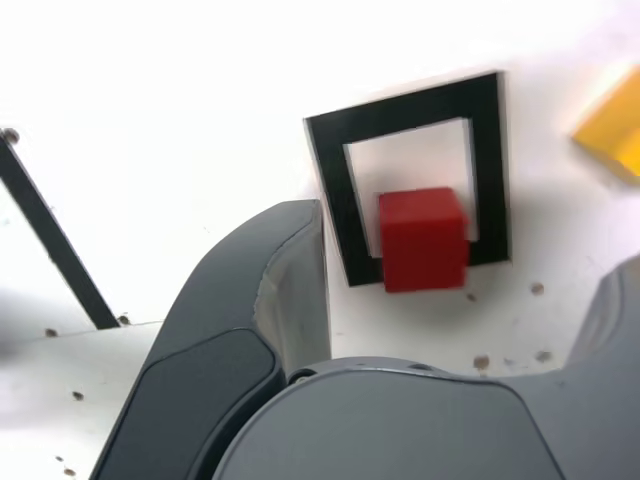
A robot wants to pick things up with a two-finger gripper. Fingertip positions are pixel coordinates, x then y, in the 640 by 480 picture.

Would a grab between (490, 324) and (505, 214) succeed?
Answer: No

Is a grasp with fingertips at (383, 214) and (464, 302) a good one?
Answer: No

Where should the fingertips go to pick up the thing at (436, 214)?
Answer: [[359, 236], [475, 226]]

